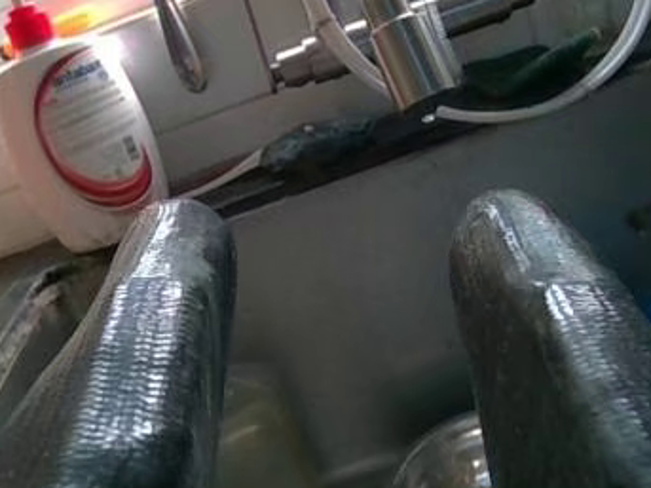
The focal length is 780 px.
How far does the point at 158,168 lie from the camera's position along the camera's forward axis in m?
0.512

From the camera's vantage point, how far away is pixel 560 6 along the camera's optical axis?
49.5 cm

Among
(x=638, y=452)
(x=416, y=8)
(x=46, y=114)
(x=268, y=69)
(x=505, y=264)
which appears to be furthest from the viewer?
(x=268, y=69)

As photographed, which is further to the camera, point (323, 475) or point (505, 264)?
point (323, 475)

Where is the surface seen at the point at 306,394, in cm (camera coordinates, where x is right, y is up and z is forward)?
(-1.4, -10.3, 53.6)

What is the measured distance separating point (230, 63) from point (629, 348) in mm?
483

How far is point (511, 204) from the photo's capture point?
3.69 inches

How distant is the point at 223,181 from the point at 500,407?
0.452 metres

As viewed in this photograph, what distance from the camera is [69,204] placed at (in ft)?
1.566

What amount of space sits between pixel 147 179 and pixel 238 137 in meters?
0.076

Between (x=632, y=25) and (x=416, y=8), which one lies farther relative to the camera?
(x=632, y=25)

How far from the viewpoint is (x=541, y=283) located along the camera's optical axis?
0.075m

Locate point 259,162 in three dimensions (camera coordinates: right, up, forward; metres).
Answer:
(-0.046, 0.056, 0.517)

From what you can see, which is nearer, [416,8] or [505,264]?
[505,264]

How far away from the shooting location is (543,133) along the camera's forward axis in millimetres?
488

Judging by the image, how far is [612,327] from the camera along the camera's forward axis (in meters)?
0.069

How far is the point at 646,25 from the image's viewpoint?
481 millimetres

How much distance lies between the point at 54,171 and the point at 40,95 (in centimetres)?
4.8

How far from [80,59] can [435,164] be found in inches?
9.25

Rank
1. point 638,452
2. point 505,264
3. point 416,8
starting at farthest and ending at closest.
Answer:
point 416,8
point 505,264
point 638,452

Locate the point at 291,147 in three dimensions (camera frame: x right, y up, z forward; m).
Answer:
(-0.023, 0.063, 0.492)

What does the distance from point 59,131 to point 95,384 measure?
0.436 m

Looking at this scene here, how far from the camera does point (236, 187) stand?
0.510m
